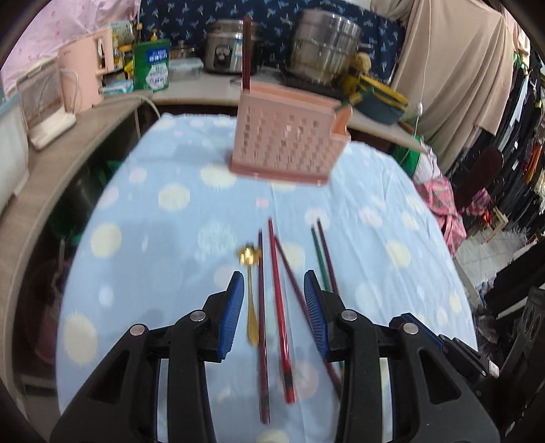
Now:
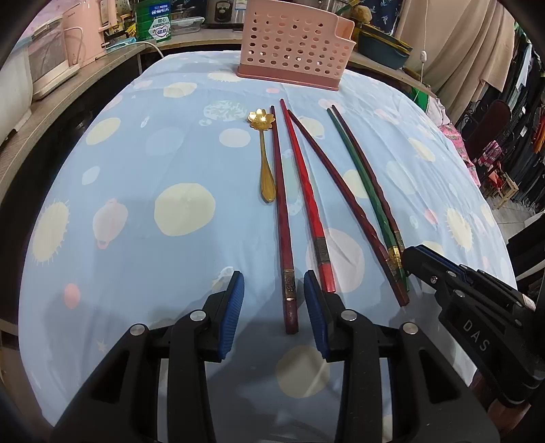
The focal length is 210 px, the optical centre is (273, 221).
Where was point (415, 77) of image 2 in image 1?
[409, 131]
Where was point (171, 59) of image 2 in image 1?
[166, 132]
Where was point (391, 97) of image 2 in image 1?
[381, 177]
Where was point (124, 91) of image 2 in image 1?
[120, 182]
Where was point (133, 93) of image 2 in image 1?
[128, 190]
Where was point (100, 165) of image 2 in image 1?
[113, 289]
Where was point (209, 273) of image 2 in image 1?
[215, 392]
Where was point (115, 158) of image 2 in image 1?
[126, 286]
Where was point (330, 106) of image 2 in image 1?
[315, 222]
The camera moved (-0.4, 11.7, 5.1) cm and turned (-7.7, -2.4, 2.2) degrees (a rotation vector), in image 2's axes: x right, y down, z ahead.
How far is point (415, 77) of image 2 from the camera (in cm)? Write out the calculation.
Same point in image 1: (409, 131)
Lens distortion: too large to triangulate
Depth ≈ 61.6 cm
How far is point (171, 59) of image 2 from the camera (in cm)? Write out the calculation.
Same point in image 1: (166, 132)
Lens distortion: too large to triangulate
Depth ≈ 32.1 cm
